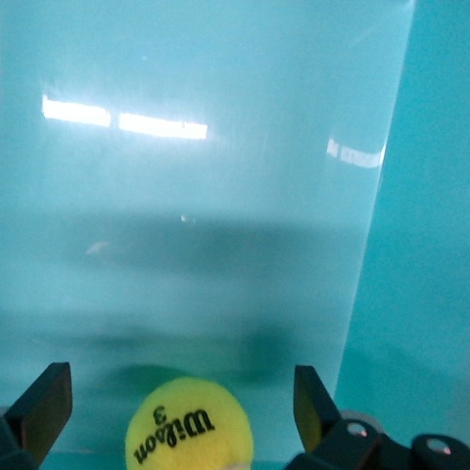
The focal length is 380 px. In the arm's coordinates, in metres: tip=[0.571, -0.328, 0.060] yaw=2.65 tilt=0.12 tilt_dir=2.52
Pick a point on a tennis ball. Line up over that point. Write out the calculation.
Tennis ball: at (190, 425)
Spot straight below the gripper: (179, 325)
Offset right in the image ~ 0.001 m
Offset up in the image ~ -0.021 m
Image right, in the arm's axes = (cos(yaw), sin(yaw)) = (cos(2.65), sin(2.65)) = (-0.882, 0.472)
Image up, in the arm's axes = (-sin(yaw), cos(yaw)) = (-0.472, -0.882)
Move = offset right * image right + offset up * image up = 0.001 * (-0.882, 0.472) + (-0.021) * (-0.472, -0.882) = (0.009, 0.019) m
Goal = tip + move = (0.571, -0.328) + (0.009, 0.019) = (0.580, -0.309) m
Distance to move = sqrt(0.009**2 + 0.019**2) = 0.021 m
Lined up to begin with (within 0.02 m)? 0.021 >= 0.02, so no
